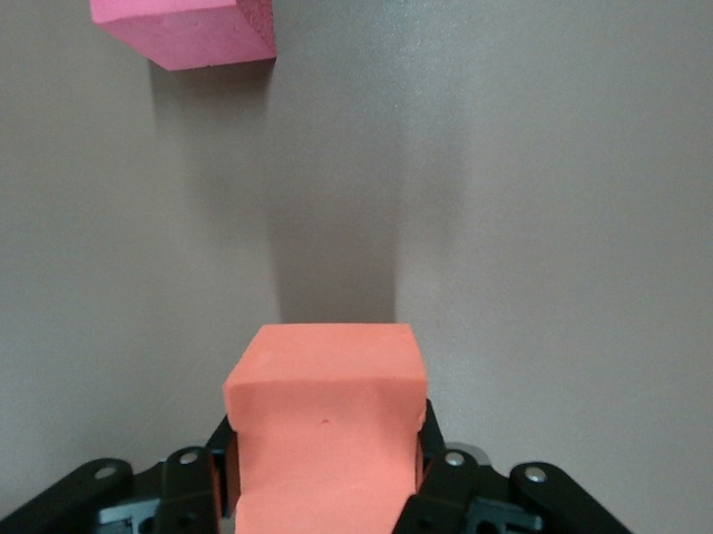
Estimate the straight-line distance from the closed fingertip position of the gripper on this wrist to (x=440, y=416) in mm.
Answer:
102

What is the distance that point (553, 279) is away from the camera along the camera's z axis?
231 millimetres

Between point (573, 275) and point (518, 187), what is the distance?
0.056 metres

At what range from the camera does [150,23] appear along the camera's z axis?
173mm

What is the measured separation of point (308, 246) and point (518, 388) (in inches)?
5.58

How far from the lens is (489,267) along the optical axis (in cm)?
23.2

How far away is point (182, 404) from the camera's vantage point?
257 millimetres

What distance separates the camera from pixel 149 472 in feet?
0.378

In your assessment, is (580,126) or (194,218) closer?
(580,126)

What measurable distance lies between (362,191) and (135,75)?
0.452ft

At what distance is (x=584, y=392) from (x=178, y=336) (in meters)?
0.233

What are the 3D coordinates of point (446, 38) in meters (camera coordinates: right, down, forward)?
(0.044, -0.118, 0.217)

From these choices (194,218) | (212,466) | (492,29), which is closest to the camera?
(212,466)

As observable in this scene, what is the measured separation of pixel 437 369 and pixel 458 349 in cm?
1.6

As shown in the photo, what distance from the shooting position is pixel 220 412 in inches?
10.08

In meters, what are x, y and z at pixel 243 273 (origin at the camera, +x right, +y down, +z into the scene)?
(-0.065, 0.001, 0.242)

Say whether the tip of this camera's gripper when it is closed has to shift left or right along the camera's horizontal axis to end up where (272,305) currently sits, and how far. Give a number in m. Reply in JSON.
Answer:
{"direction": "left", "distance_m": 0.039}

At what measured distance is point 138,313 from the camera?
25.0 cm

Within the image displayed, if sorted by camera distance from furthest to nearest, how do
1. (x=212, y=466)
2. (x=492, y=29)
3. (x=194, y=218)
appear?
1. (x=194, y=218)
2. (x=492, y=29)
3. (x=212, y=466)

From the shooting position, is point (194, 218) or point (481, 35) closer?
point (481, 35)

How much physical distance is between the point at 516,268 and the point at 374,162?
94mm

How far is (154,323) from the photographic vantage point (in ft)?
0.821

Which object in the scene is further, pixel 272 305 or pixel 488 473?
pixel 272 305

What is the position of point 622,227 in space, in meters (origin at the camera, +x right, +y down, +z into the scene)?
(0.137, -0.023, 0.224)

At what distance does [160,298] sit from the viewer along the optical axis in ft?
0.813

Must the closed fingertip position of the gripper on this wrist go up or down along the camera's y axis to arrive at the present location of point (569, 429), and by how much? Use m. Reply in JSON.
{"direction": "down", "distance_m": 0.027}

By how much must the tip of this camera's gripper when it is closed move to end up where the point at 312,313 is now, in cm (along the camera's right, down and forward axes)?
(-1.6, -3.9, 7.9)
